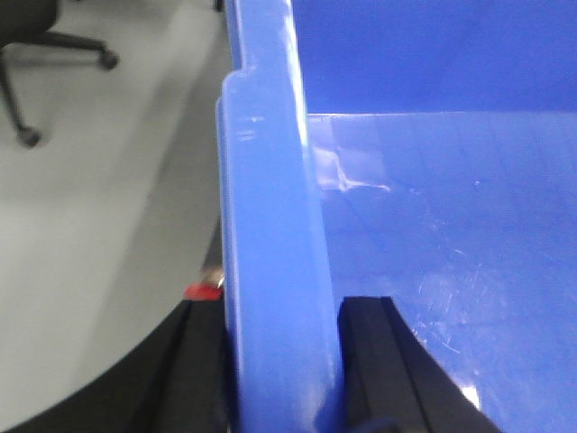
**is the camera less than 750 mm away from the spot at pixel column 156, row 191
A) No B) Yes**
A

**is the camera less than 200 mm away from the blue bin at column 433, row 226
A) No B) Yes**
A

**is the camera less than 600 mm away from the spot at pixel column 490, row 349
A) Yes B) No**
A

